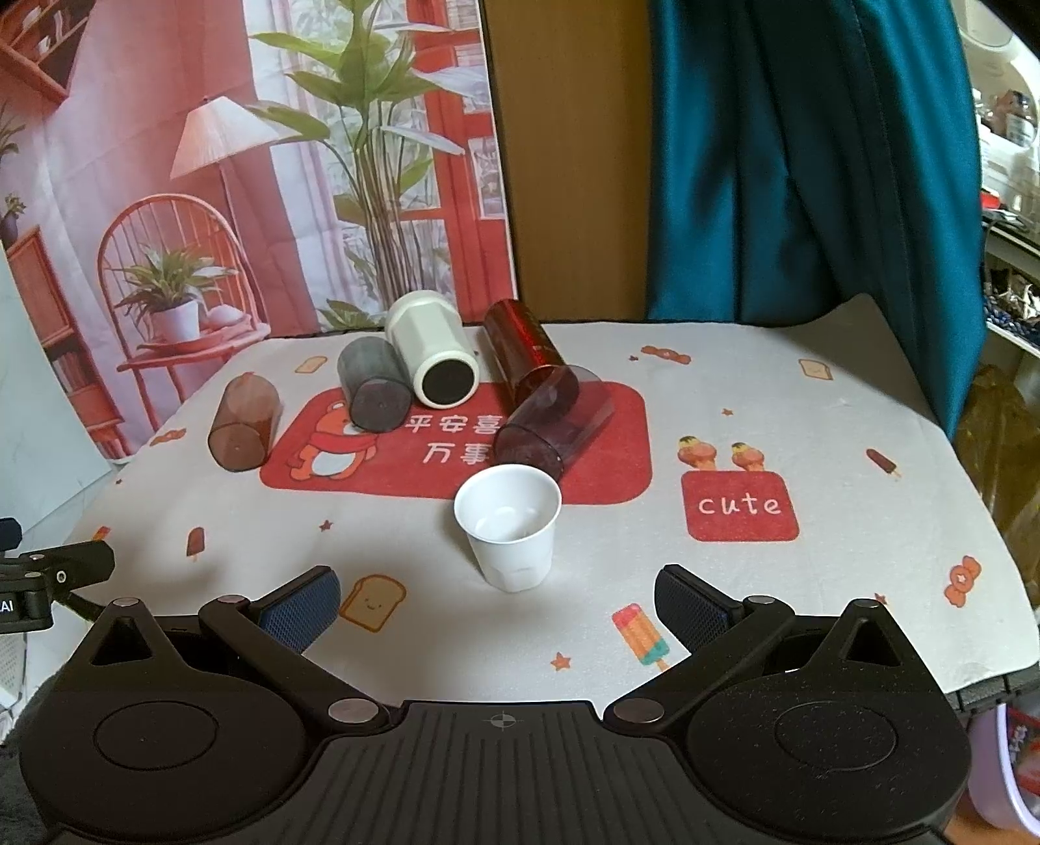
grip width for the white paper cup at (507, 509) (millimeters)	59
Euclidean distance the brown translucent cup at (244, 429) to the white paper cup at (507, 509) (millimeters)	281
